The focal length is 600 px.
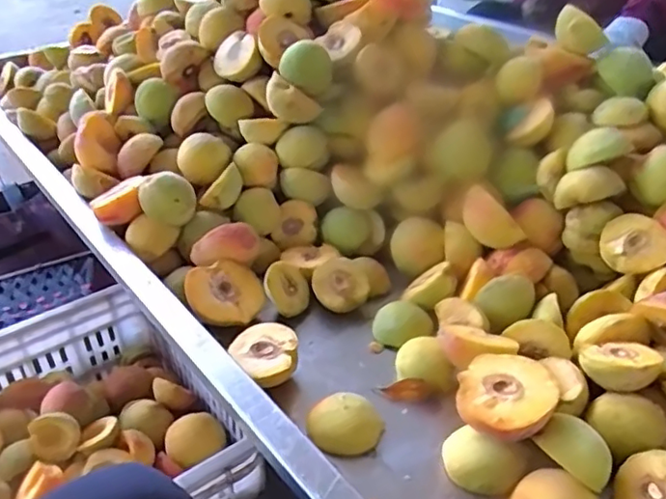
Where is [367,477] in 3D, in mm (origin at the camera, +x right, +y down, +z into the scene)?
(26, 175, 459)

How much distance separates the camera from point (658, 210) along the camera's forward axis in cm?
59.2

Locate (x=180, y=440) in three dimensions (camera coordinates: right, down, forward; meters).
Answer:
(-0.185, 0.232, 0.723)

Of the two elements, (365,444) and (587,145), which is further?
(587,145)

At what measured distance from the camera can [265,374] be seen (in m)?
0.511

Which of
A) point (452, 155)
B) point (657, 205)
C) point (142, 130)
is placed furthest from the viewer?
point (142, 130)

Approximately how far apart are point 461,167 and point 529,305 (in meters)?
0.183

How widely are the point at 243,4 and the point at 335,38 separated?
0.150 meters

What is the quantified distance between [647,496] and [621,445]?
0.126ft

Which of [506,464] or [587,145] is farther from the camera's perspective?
[587,145]

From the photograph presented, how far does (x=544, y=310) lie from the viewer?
21.98 inches

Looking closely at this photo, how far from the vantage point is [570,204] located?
60.8 centimetres

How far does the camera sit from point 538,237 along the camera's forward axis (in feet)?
2.102

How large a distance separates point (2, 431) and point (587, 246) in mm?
702

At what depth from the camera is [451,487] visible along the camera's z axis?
0.452m

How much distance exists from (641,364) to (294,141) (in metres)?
0.432

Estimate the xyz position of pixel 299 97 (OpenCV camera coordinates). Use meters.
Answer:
(-0.039, -0.178, 0.709)

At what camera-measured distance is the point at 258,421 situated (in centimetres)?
44.4

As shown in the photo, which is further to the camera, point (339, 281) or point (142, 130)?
point (142, 130)

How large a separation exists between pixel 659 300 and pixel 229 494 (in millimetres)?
473

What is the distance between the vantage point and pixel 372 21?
2.321 feet

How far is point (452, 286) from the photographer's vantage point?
1.951ft

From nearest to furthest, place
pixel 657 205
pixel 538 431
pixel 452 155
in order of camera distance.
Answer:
1. pixel 538 431
2. pixel 657 205
3. pixel 452 155
